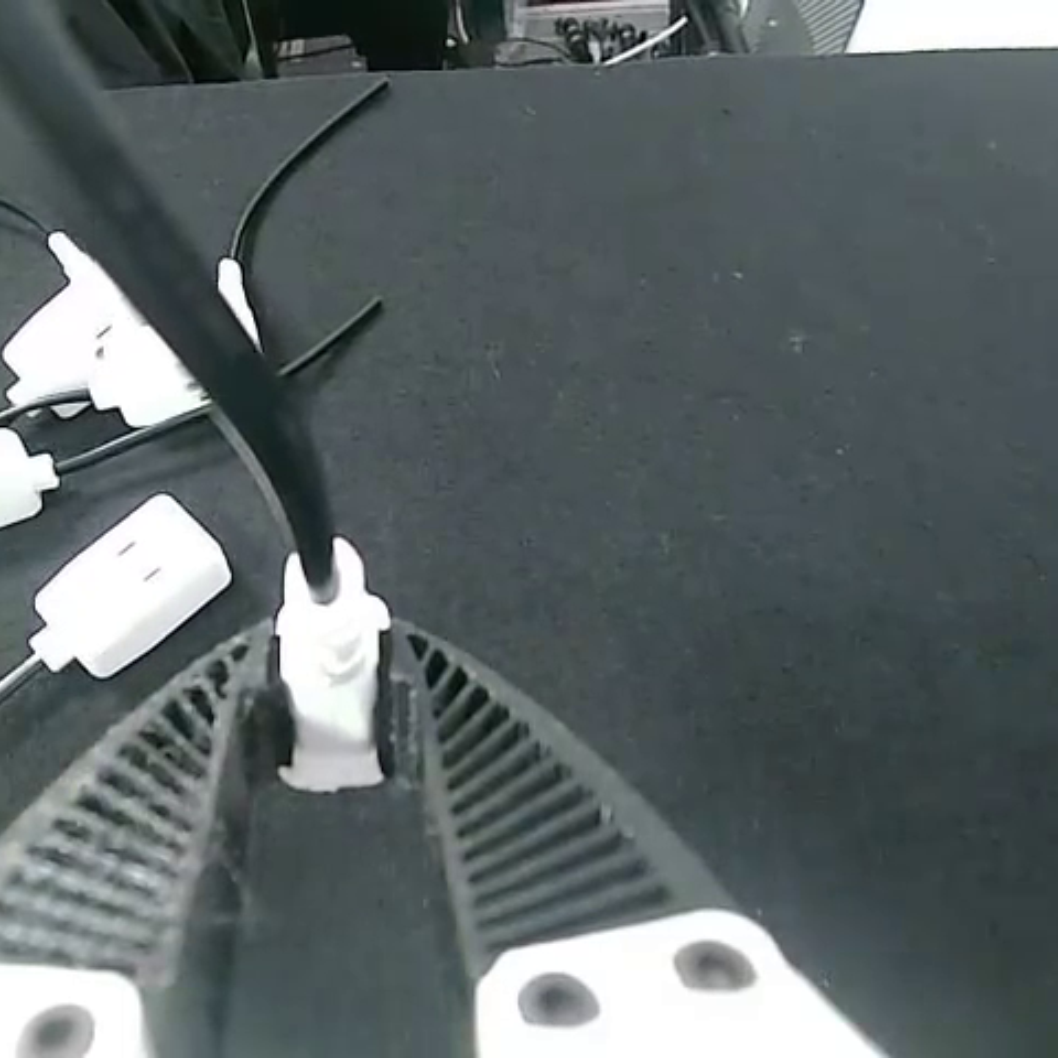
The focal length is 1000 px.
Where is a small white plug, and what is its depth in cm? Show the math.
Pixel: (329, 715)
Endpoints: (281, 665), (380, 665)
Span in pixels = 380 - 281 = 99 px
True span: about 1.2 cm
Distance = focal length * true span / span in pixels = 1000 * 1.2 / 99 = 12.1 cm
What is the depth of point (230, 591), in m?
0.295
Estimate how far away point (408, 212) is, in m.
0.375
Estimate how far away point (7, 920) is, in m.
0.083
